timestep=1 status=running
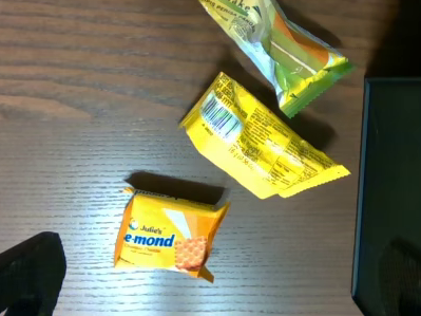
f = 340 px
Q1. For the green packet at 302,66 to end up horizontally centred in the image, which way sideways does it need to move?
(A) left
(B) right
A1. A

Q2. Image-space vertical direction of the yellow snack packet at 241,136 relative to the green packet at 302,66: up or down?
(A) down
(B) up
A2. A

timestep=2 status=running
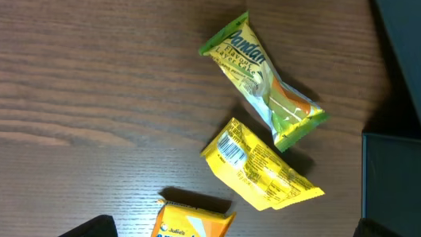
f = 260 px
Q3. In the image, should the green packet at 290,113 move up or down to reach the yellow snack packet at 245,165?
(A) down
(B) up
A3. A

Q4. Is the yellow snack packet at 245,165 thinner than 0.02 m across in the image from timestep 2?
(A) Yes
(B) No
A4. B

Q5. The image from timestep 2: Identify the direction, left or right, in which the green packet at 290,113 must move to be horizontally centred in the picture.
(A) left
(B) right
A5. A

